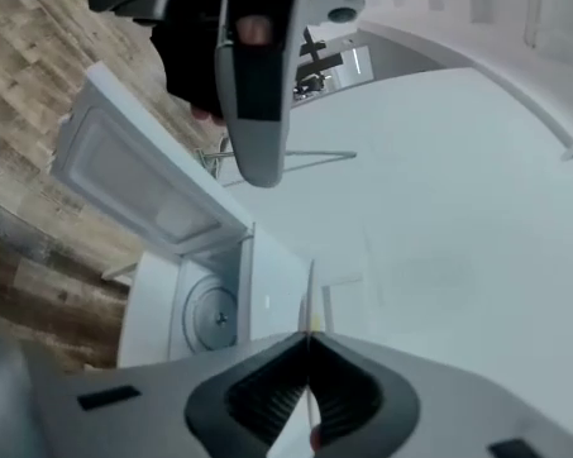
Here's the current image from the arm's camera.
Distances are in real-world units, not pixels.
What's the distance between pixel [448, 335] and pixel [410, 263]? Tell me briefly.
~24.2 cm

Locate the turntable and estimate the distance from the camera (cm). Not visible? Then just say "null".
[213, 315], 47.2 cm

